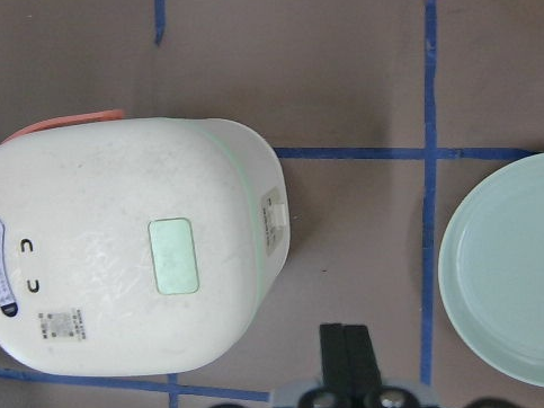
Quick check: width of the button?
=> About 2.5 cm.
What is the length of the button at its widest or tallest, whichever is longer?
=> I'd guess 4.5 cm.
How far away does the button sit from the point where this was shot?
=> Close to 30.5 cm.
